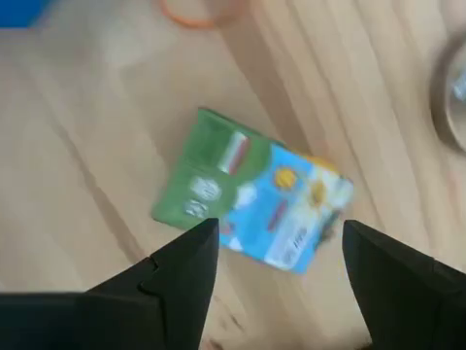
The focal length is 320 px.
Give me the width of the green box, please. Answer: 2.8 in.
Checking: how far is the green box from my camera right now? Answer: 7.5 in.
The green box — real length? Answer: 4.2 in.
